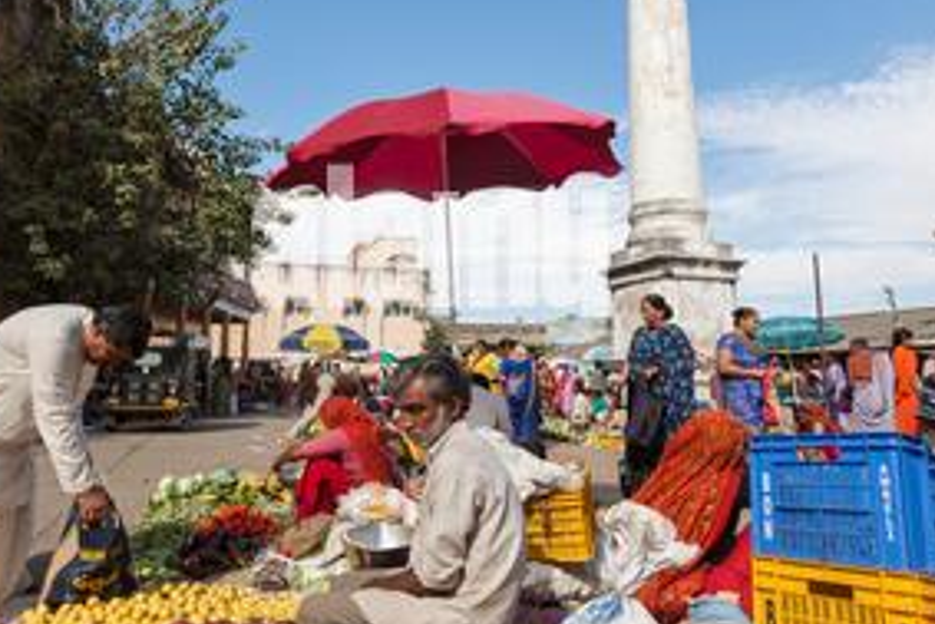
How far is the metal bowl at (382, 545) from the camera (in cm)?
416.6
